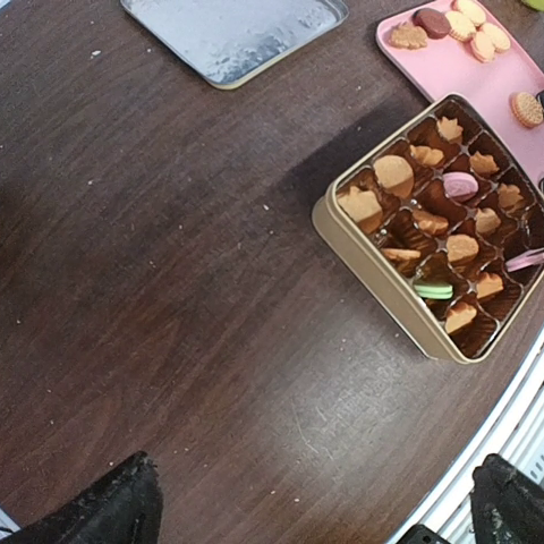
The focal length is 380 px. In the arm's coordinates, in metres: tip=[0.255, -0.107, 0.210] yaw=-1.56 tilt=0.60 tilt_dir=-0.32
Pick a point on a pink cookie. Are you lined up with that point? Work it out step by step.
Pink cookie: pixel (524, 260)
Going straight down, the gripper lands at: (259, 387)
Error right in the image ≈ 0.219 m
Error up in the image ≈ 0.104 m
Image right, in the arm's axes = (cos(yaw), sin(yaw)) = (cos(-1.56), sin(-1.56)) = (0.011, -1.000)
Image up, in the arm's axes = (-sin(yaw), cos(yaw)) = (1.000, 0.011)
Move = error right × image right + error up × image up = 0.219 × (0.011, -1.000) + 0.104 × (1.000, 0.011) = (0.106, -0.218) m
Target = tip + move = (0.255, -0.107) + (0.106, -0.218) = (0.361, -0.325) m
Length of the move = √(0.106² + (-0.218)²) = 0.242 m
Lined up (within 0.02 m)? 0.242 ≥ 0.02, so no
